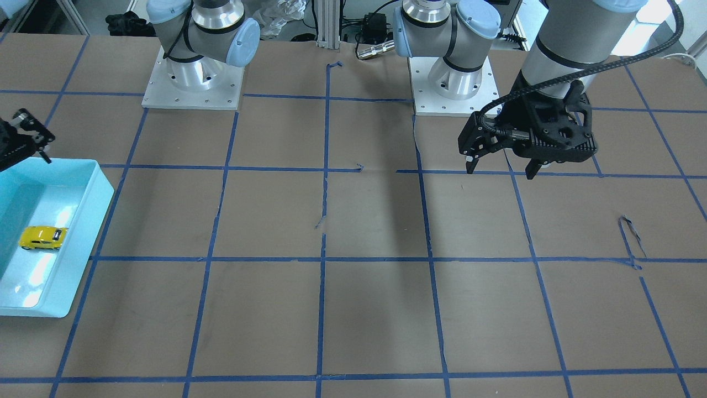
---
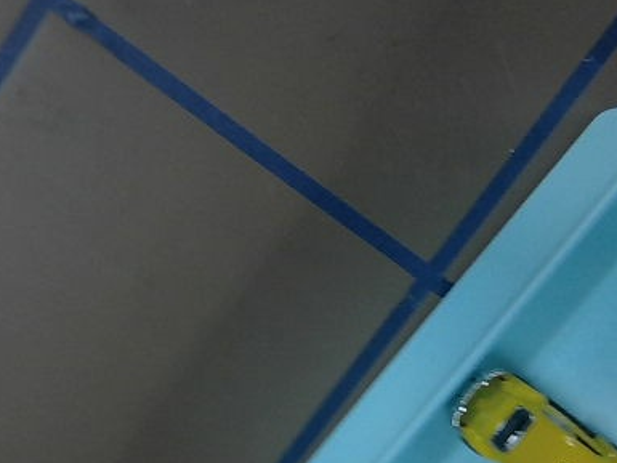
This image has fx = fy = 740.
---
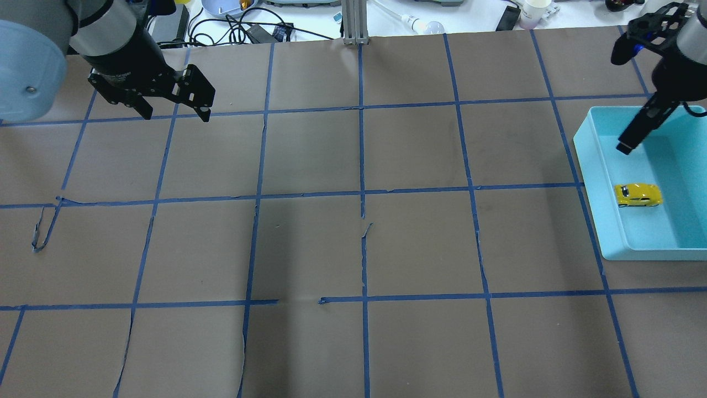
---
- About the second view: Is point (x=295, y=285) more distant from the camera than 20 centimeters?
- Yes
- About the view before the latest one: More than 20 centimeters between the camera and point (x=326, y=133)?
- Yes
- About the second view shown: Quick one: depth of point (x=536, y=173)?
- Looks like 38.9 centimeters.
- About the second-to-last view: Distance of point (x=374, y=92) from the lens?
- Around 38.0 centimeters.
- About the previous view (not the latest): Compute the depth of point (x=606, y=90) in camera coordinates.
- I'd estimate 38.3 centimeters.
